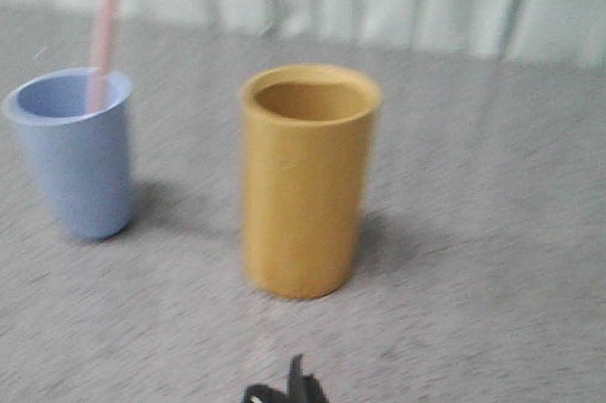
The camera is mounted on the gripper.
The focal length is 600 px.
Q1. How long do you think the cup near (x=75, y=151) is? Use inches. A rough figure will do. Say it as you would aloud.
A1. Five inches

